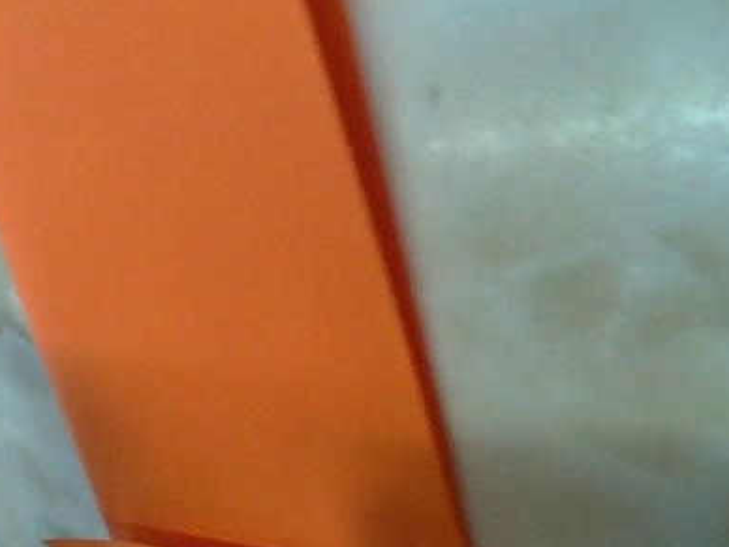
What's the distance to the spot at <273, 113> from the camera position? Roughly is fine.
9 cm
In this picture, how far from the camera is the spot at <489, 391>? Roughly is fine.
8 cm
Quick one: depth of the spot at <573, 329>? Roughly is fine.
7 cm
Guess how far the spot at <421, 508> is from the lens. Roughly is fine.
9 cm
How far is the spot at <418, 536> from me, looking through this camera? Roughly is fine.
9 cm
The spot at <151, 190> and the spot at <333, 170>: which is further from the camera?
The spot at <151, 190>
